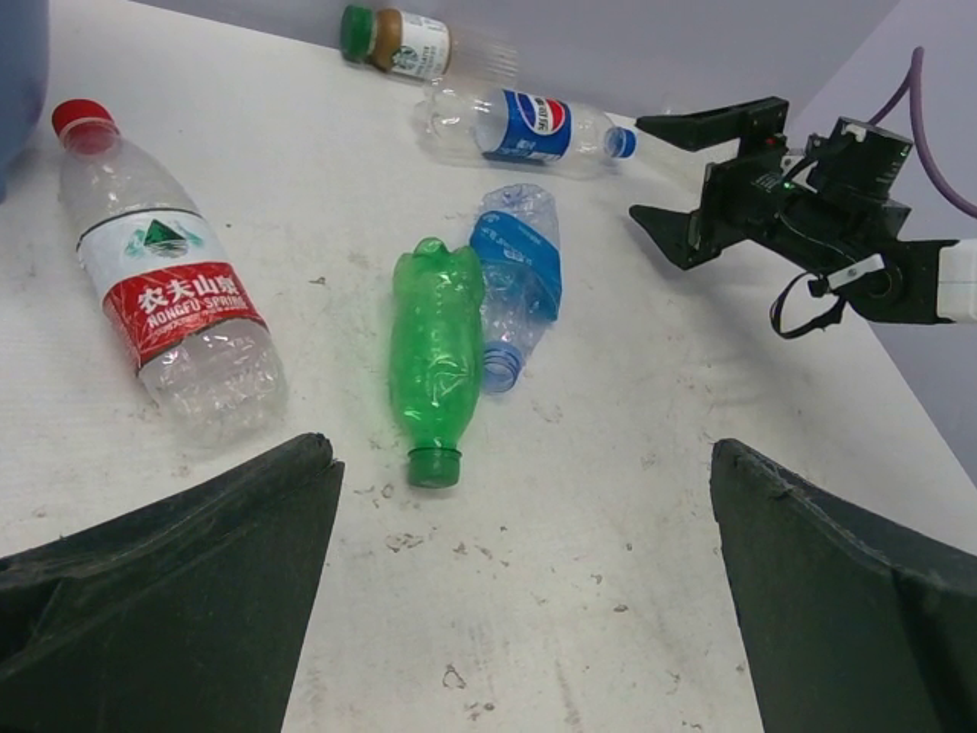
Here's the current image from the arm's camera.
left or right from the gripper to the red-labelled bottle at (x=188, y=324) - left
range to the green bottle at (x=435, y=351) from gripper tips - 26.4 centimeters
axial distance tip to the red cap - 28.1 centimeters
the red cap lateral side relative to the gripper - left
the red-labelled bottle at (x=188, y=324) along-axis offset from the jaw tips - 15.1 centimeters
